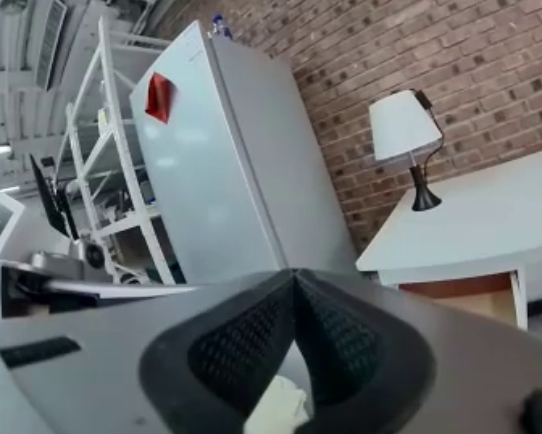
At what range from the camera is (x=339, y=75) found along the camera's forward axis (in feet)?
3.11

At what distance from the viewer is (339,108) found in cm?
101.0

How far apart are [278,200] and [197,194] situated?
0.27m

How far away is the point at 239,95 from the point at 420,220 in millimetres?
662

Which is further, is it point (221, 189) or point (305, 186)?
point (305, 186)

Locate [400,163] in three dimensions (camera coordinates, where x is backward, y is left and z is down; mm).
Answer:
(-946, -560, -210)

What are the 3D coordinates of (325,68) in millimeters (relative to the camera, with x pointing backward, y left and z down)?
(-973, -249, -686)

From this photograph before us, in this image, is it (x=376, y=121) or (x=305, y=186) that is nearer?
(x=376, y=121)

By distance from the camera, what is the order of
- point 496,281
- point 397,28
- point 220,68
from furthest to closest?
point 397,28, point 220,68, point 496,281

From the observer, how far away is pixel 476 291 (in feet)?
1.68

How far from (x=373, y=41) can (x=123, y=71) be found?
1.35m

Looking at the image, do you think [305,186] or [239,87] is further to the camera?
[305,186]

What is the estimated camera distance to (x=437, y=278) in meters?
0.50

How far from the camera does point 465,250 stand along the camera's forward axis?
0.41 meters

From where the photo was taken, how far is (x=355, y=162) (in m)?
1.06

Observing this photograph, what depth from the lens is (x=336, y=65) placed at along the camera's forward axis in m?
0.94

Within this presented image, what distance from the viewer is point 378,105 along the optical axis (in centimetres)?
62.2

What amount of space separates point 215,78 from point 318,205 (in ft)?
1.97

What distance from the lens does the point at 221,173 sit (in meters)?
0.70

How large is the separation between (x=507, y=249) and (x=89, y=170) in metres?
1.94

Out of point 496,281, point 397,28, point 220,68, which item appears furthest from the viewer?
point 397,28

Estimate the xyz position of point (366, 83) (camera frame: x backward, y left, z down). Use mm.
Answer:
(-895, -419, -569)

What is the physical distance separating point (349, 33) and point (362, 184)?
71.4 cm
